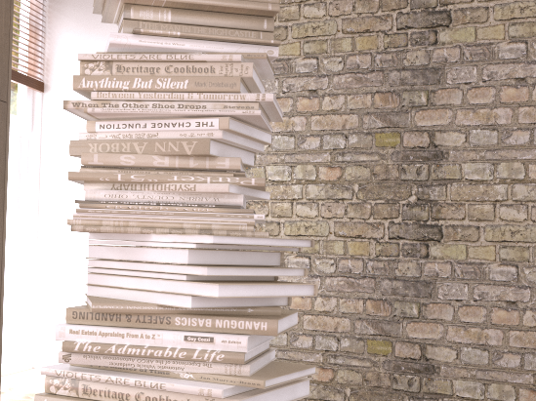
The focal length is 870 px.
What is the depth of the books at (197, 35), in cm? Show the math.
Edge pixels: (120, 25), (273, 38)
True span ≈ 38.5 cm
Apparent span = √((273 − 120)² + (38 − 25)²) = 154 px
Depth = focal length × true span / apparent span = 870 × 38.5 / 154 = 217.5 cm
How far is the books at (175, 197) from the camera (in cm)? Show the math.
Edge pixels: (84, 195), (245, 200)
True span ≈ 41.1 cm
Apparent span = √((245 − 84)² + (200 − 195)²) = 161 px
Depth = focal length × true span / apparent span = 870 × 41.1 / 161 = 222.1 cm
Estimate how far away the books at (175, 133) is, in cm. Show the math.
Edge pixels: (81, 132), (267, 146)
True span ≈ 47.4 cm
Apparent span = √((267 − 81)² + (146 − 132)²) = 187 px
Depth = focal length × true span / apparent span = 870 × 47.4 / 187 = 220.5 cm
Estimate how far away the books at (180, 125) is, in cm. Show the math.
Edge pixels: (86, 122), (272, 136)
True span ≈ 46.8 cm
Apparent span = √((272 − 86)² + (136 − 122)²) = 187 px
Depth = focal length × true span / apparent span = 870 × 46.8 / 187 = 217.7 cm
